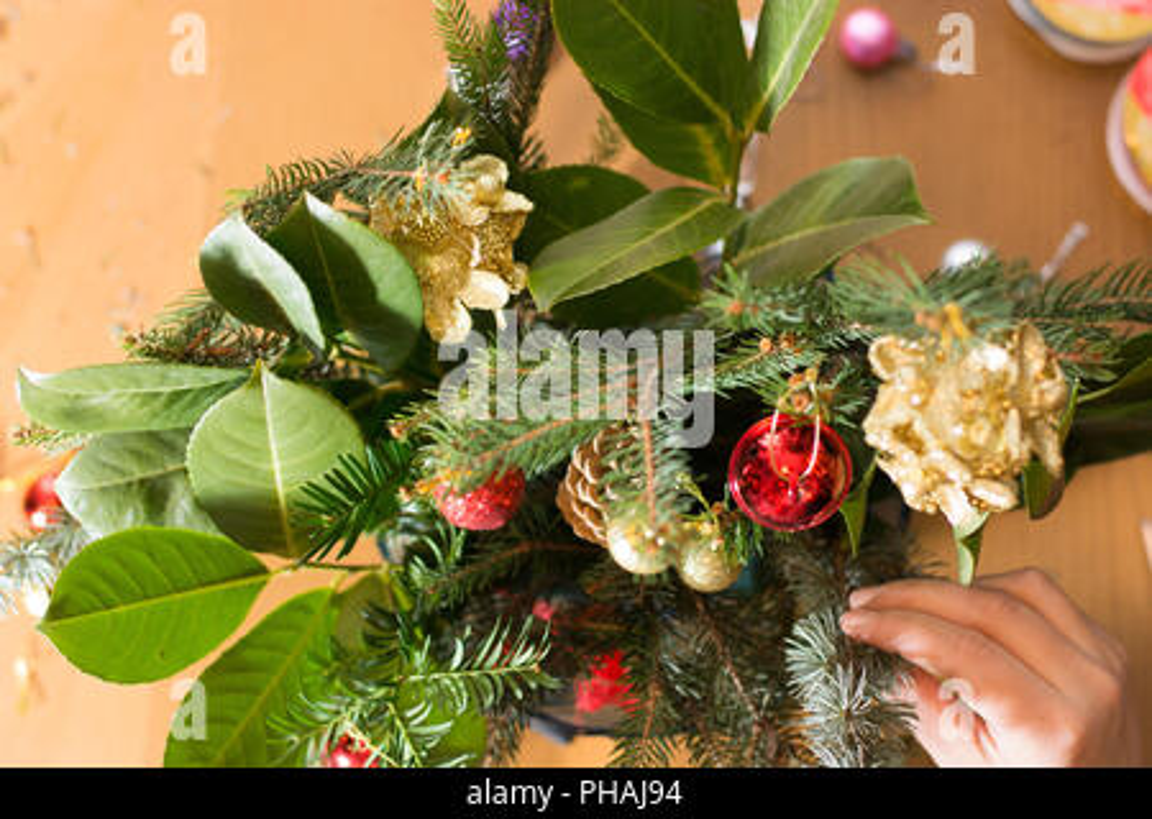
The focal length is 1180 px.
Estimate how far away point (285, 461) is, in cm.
48.3
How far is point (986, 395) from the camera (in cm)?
36.6
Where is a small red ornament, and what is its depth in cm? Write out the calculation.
Pixel: (789, 474)
Edge pixels: (728, 479), (851, 467)
Span in pixels = sqrt((851 - 728)^2 + (479 - 467)^2) = 124 px
Actual span: about 4.6 cm
Distance = focal length * actual span / span in pixels = 1180 * 4.6 / 124 = 43.8 cm
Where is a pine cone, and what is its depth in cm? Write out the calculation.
Pixel: (587, 487)
Edge pixels: (579, 536), (600, 433)
Span in pixels = sqrt((600 - 579)^2 + (536 - 433)^2) = 105 px
Actual span: about 4.4 cm
Distance = focal length * actual span / span in pixels = 1180 * 4.4 / 105 = 49.4 cm
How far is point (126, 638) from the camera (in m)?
0.501
